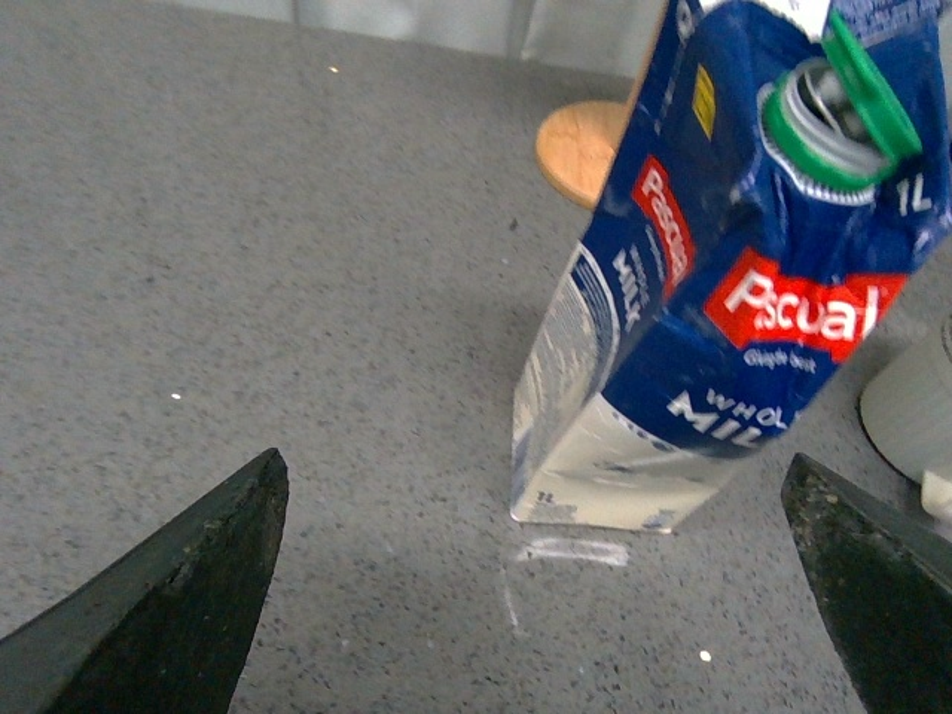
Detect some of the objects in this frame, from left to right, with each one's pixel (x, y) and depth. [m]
1. round wooden coaster: [576, 146], 0.423 m
2. blue milk carton: [780, 176], 0.122 m
3. white mug: [906, 409], 0.293 m

